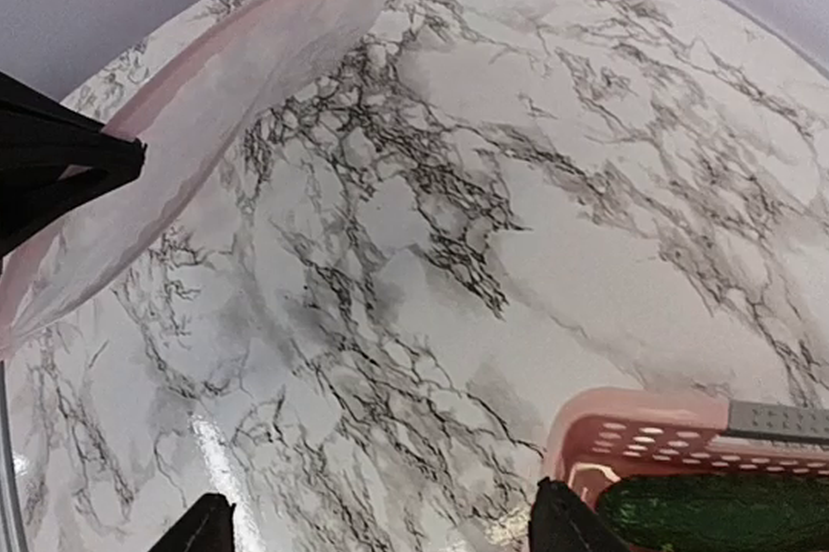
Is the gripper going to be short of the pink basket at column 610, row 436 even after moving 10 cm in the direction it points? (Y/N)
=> N
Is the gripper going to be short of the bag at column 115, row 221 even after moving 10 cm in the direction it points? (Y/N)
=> Y
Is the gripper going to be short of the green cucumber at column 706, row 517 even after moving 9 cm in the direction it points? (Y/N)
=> N
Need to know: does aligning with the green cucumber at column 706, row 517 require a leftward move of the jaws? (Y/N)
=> N
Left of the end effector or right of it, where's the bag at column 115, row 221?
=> I'd say left.
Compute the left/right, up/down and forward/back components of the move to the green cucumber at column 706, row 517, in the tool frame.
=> Shift 13.6 cm right, 8.4 cm down and 4.1 cm forward.
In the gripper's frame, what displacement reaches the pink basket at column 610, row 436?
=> Using the gripper's own axes, the move from the fingertips to the pink basket at column 610, row 436 is 9.5 cm right, 6.2 cm down and 7.6 cm forward.
